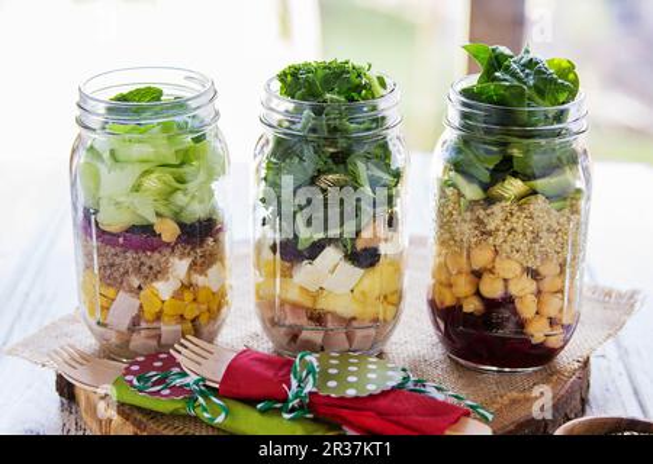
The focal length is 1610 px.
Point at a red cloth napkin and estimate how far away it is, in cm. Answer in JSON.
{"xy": [341, 411], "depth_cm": 72.4}
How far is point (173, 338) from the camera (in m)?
0.803
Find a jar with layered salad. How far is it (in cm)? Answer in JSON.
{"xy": [510, 213], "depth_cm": 76.0}
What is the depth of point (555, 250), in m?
0.771
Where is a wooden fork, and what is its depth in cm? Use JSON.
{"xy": [222, 355], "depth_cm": 78.0}
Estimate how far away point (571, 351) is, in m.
0.819
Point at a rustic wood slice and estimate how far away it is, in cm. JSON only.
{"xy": [196, 427], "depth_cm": 74.6}
